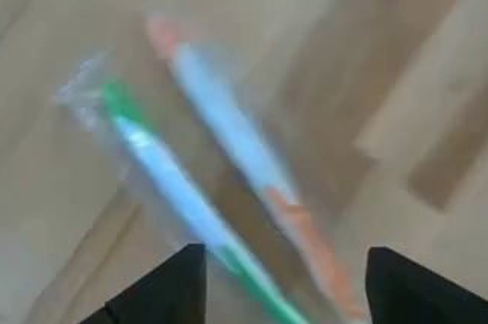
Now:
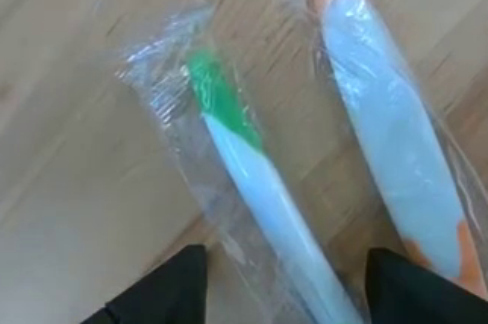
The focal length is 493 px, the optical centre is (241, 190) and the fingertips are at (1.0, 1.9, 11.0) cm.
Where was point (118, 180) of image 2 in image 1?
[63, 169]
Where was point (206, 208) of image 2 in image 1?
[126, 182]
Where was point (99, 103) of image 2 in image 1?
[43, 120]
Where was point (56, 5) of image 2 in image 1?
[11, 59]
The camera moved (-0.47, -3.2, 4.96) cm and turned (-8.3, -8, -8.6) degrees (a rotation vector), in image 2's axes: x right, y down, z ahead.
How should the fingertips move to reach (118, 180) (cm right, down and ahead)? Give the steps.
Same point in image 1: (63, 169)
Lens distortion: small
With the camera's turn undone = (63, 169) rotated by (8.3, 8, 8.6) degrees = (145, 78)
Disparity in y = 78 - 180 = -102 px
Pixels from centre = 78 - 190 = -112 px
Depth = (focal length × move down - pixels from centre × move ahead) / disparity = (493 × (-3.2) - (-112) × 4.96) / (-102) = (-1577.6 - (-555.52)) / (-102) = -1022.08 / (-102) = 10.0 cm
Right of the camera = (x - centre x) × depth / focal length = (118 - 241) × 10.0 / 493 = -2.5 cm
Down from the camera = (y - centre y) × depth / focal length = (180 - 190) × 10.0 / 493 = -0.2 cm
From the fingertips = (right, down, depth) - fingertips = (-2.5, -0.2, 10.0) - (1.0, 1.9, 11.0) = (-3.5, -2.1, -1.0) cm
Is that point where the fingertips would close? no
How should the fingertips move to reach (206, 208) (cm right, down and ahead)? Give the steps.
Same point in image 1: (126, 182)
Lens distortion: small
With the camera's turn undone = (126, 182) rotated by (8.3, 8, 8.6) degrees = (203, 99)
Disparity in y = 99 - 208 = -109 px
Pixels from centre = 99 - 190 = -91 px
Depth = (focal length × move down - pixels from centre × move ahead) / disparity = (493 × (-3.2) - (-91) × 4.96) / (-109) = (-1577.6 - (-451.36)) / (-109) = -1126.24 / (-109) = 10.3 cm
Right of the camera = (x - centre x) × depth / focal length = (206 - 241) × 10.3 / 493 = -0.7 cm
Down from the camera = (y - centre y) × depth / focal length = (208 - 190) × 10.3 / 493 = 0.4 cm
From the fingertips = (right, down, depth) - fingertips = (-0.7, 0.4, 10.3) - (1.0, 1.9, 11.0) = (-1.7, -1.5, -0.7) cm
Is that point where the fingertips would close? maybe
